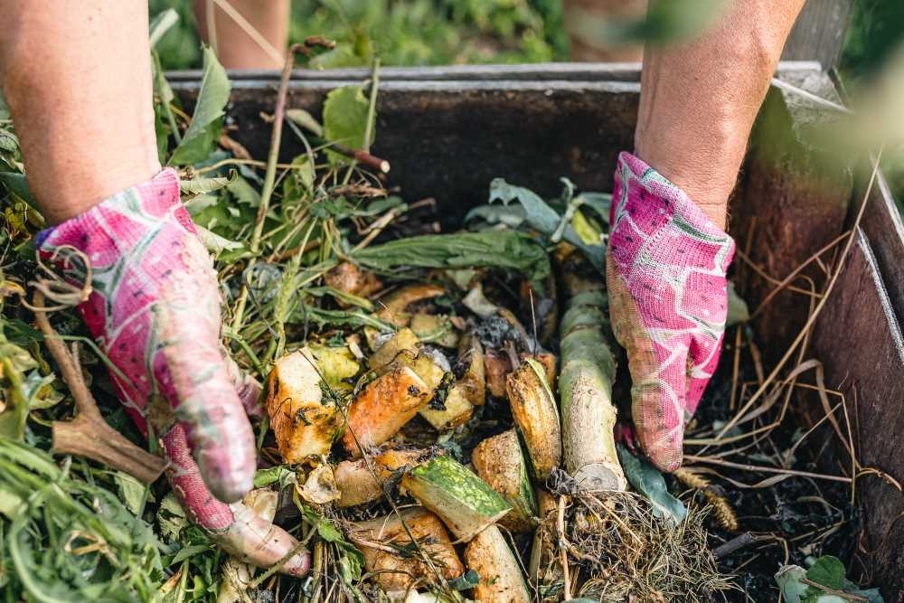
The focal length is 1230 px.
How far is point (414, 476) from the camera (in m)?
0.616
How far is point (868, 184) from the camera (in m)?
0.695
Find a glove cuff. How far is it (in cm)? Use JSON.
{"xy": [657, 214], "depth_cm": 66.2}
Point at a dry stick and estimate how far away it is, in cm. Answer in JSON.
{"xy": [815, 310], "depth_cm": 70.8}
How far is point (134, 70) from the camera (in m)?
0.591
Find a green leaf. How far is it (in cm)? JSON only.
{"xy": [461, 254], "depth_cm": 73.9}
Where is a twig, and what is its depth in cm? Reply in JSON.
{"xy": [268, 177], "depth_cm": 75.6}
